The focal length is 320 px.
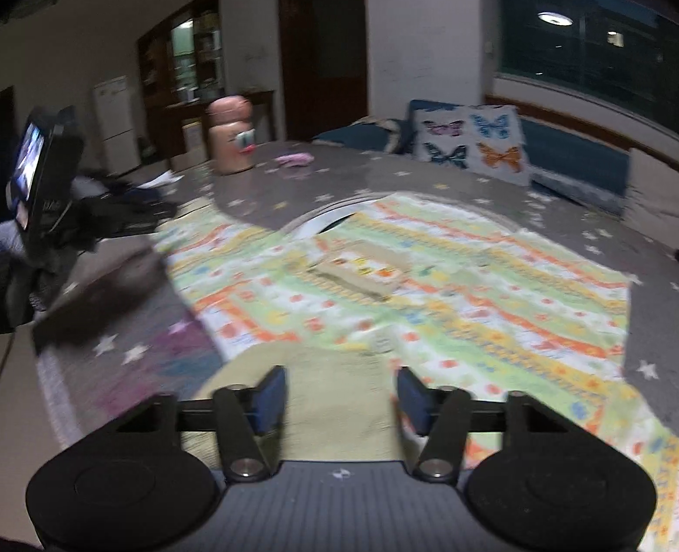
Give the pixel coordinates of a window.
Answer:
[592,50]

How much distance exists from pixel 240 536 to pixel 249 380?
0.145 metres

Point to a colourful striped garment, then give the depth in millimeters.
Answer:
[428, 290], 267 millimeters

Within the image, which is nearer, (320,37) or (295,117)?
(320,37)

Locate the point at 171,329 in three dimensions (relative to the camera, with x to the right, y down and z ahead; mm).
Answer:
(-136, 41, 232)

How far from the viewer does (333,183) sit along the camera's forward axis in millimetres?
494

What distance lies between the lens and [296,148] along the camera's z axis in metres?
0.731

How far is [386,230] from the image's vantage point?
0.359 m

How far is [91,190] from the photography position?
0.211m

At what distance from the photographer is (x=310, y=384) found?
0.177m

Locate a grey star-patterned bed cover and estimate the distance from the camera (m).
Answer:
[384, 176], 0.524 m

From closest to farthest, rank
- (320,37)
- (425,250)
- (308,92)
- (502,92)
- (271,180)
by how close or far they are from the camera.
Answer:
1. (425,250)
2. (271,180)
3. (502,92)
4. (320,37)
5. (308,92)

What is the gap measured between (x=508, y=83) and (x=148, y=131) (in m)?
4.688

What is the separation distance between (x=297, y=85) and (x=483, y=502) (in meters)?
3.025

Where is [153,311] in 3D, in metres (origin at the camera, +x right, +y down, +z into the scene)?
(-0.165, 0.030, 0.251)

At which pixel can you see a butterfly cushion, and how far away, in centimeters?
(475, 142), 143.9 centimeters

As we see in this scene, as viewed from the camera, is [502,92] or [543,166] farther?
[502,92]

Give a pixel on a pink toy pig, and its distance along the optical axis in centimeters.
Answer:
[230, 133], 53.8 centimeters

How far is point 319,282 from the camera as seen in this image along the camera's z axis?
0.274 m

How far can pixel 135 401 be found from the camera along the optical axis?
17.3 centimetres

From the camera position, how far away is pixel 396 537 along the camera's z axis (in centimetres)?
3.6

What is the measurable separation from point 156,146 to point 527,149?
4.525 meters
